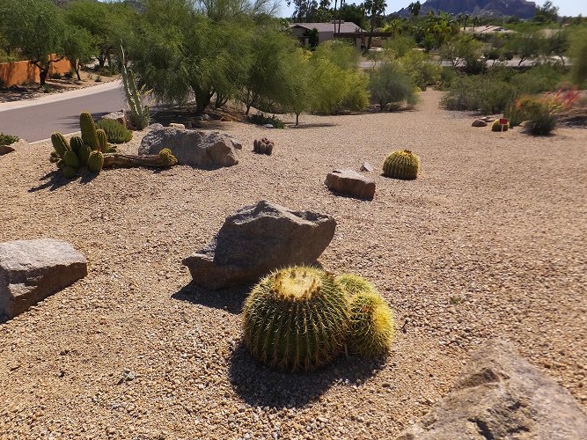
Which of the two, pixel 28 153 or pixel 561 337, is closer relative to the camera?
pixel 561 337

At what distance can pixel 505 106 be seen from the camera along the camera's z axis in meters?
23.8

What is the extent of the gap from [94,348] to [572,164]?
12915mm

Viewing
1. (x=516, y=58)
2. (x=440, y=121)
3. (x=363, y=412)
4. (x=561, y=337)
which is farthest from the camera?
(x=516, y=58)

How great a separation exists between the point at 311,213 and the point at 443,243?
2.46 metres

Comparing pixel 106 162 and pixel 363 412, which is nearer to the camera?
pixel 363 412

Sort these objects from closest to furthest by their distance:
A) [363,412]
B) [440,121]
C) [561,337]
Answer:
1. [363,412]
2. [561,337]
3. [440,121]

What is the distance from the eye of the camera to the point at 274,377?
4261mm

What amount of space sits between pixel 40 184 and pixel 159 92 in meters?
9.60

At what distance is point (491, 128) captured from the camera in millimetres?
19741

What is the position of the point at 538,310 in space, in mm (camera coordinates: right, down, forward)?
(2658, 980, 5201)

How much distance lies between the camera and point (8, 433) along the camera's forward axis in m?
3.80

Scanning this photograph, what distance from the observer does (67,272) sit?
18.8 feet

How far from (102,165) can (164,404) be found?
6.25 m

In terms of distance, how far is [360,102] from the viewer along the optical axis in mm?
27713

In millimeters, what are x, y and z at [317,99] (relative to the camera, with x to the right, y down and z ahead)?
(1197, -6099, 24055)

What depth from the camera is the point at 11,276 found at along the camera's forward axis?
17.2 ft

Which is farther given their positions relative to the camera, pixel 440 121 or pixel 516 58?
pixel 516 58

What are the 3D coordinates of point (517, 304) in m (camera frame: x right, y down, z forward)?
(2.50, 0.94, 5.32)

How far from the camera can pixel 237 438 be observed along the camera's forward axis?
3.64 m

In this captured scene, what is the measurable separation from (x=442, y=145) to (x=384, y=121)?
6893 millimetres

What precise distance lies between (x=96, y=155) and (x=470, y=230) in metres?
6.75

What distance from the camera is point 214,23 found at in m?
18.8
